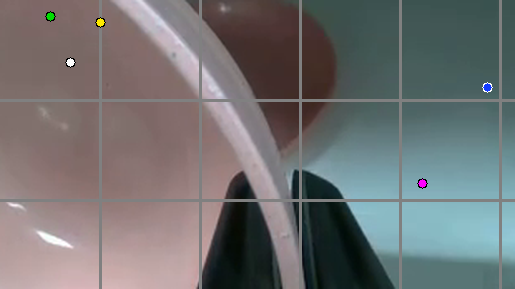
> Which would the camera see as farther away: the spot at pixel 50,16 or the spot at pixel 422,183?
The spot at pixel 422,183 sits farther back.
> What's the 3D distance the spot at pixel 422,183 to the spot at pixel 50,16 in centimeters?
Roughly 25.7 centimeters in a straight line.
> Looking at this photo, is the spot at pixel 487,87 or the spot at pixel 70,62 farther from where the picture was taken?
The more distant is the spot at pixel 487,87.
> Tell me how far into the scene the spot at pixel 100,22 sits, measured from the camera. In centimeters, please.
13.2 centimeters or so.
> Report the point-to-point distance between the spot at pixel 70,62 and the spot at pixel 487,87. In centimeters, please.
Close to 30.8 centimeters.
